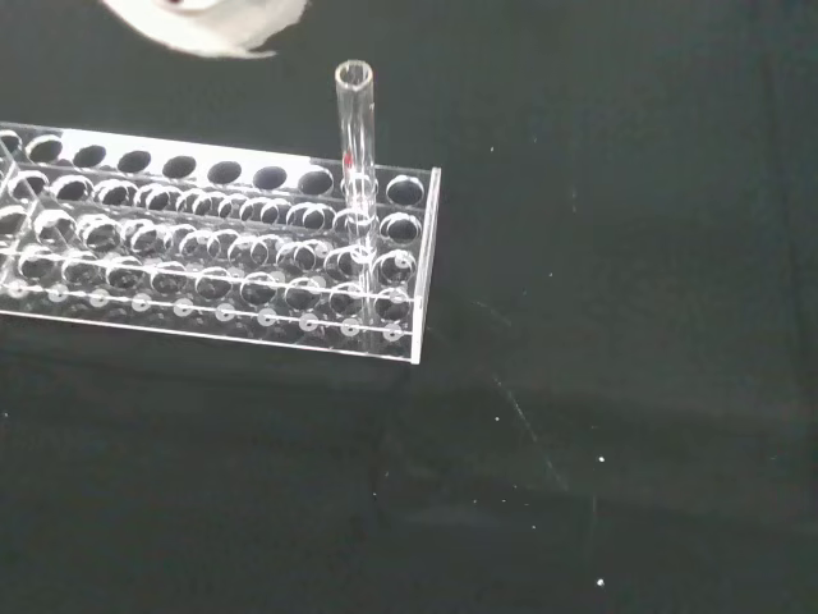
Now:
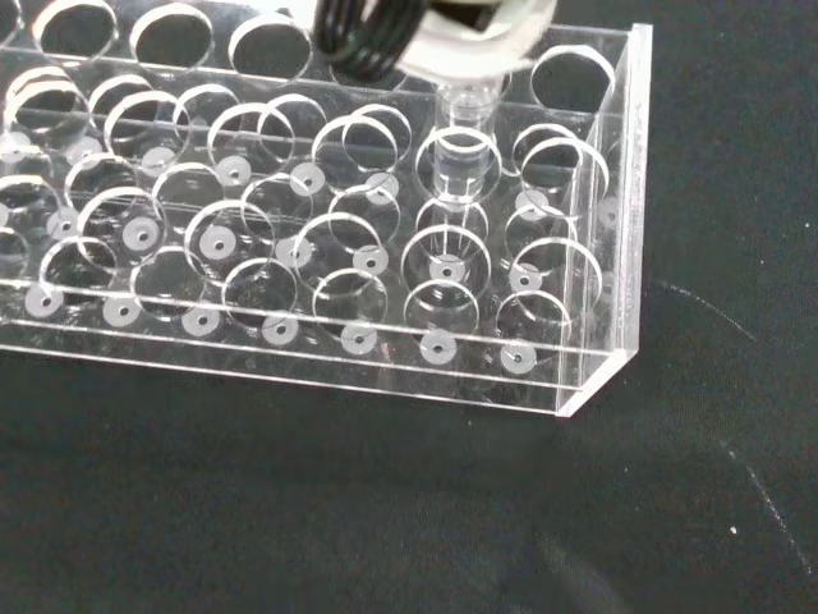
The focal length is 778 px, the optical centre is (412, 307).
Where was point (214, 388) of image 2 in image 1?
[230, 347]
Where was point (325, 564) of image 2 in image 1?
[285, 432]
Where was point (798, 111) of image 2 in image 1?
[552, 215]
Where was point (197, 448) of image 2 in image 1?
[220, 376]
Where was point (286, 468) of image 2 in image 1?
[267, 387]
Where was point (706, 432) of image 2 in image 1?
[487, 373]
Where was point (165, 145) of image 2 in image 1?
[210, 225]
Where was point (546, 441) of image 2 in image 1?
[404, 376]
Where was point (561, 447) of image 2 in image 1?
[412, 378]
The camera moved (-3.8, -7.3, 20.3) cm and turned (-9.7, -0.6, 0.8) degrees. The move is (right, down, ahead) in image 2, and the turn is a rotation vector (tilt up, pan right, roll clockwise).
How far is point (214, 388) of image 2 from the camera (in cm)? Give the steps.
Match in image 1: (230, 347)
Lens distortion: small
With the camera's turn undone = (230, 347) rotated by (9.7, 0.6, -0.8) degrees = (237, 217)
Disparity in y = 217 − 388 = -171 px
Pixels from centre = 217 − 307 = -90 px
Depth = (focal length × move down − pixels from centre × move ahead) / disparity = (778 × (-7.3) − (-90) × 20.3) / (-171) = (-5679.4 − (-1827)) / (-171) = -3852.4 / (-171) = 22.5 cm
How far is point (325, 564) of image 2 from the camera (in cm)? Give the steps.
Match in image 1: (285, 432)
Lens distortion: small
With the camera's turn undone = (285, 432) rotated by (9.7, 0.6, -0.8) degrees = (296, 301)
Disparity in y = 301 − 564 = -263 px
Pixels from centre = 301 − 307 = -6 px
Depth = (focal length × move down − pixels from centre × move ahead) / disparity = (778 × (-7.3) − (-6) × 20.3) / (-263) = (-5679.4 − (-121.8)) / (-263) = -5557.6 / (-263) = 21.1 cm
